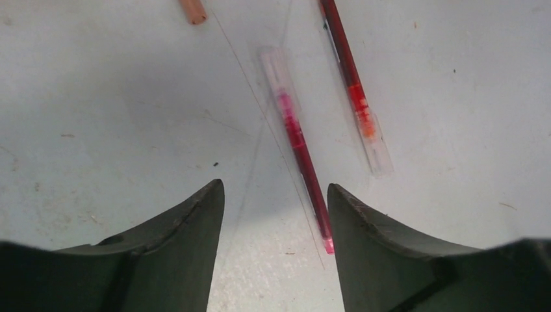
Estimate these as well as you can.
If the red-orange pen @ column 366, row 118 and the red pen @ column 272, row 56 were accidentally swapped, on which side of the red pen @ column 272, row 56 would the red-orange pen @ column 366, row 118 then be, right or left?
left
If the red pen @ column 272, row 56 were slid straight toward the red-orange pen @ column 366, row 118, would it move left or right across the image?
right
